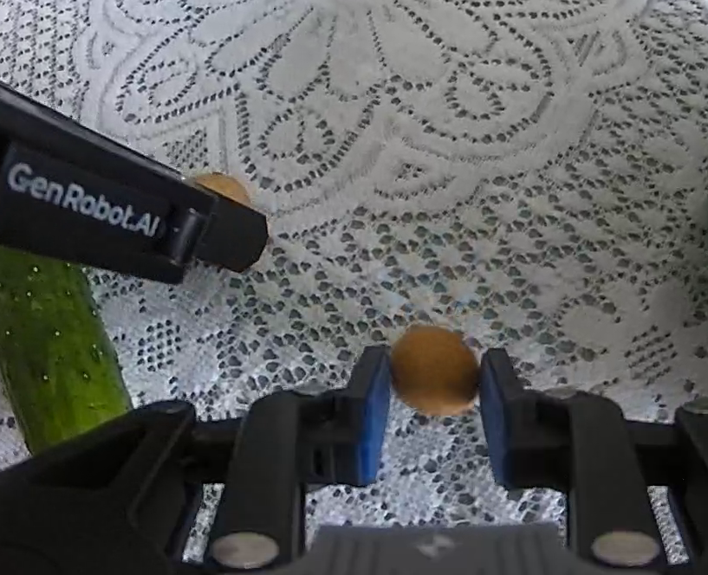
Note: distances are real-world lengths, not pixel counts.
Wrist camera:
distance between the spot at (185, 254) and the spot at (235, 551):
0.077 meters
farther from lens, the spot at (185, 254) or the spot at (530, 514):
the spot at (530, 514)
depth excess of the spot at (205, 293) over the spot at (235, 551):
0.150 meters
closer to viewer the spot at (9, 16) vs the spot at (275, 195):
the spot at (275, 195)
